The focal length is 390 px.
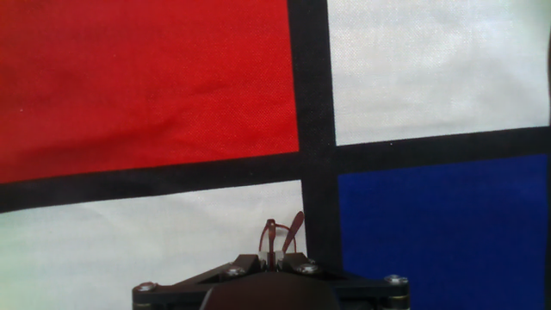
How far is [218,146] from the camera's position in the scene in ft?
0.88

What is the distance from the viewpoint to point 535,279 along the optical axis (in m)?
0.31

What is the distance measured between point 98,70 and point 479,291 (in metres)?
0.32

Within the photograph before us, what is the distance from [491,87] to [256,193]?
0.606ft

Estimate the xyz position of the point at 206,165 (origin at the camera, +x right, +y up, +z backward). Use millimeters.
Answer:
(-50, -10, -270)

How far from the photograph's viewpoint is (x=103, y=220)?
269 millimetres

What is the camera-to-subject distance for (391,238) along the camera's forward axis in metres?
0.29

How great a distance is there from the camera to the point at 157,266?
27.7cm

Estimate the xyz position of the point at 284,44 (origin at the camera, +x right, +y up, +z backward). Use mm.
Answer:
(4, 73, -264)

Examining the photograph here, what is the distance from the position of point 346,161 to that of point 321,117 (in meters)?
0.04

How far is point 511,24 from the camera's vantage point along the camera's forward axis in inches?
10.86

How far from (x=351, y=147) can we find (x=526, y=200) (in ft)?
0.47

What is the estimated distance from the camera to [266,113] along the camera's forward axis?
269mm

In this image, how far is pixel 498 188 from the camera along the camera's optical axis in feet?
0.96

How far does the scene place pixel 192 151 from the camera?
10.56 inches

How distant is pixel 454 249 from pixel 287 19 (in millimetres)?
209

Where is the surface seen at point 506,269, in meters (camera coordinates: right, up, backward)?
(0.177, -0.092, -0.303)

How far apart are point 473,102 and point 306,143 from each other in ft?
0.41

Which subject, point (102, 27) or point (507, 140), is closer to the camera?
point (102, 27)

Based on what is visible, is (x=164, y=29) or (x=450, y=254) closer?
(x=164, y=29)

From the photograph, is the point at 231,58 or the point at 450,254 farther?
the point at 450,254
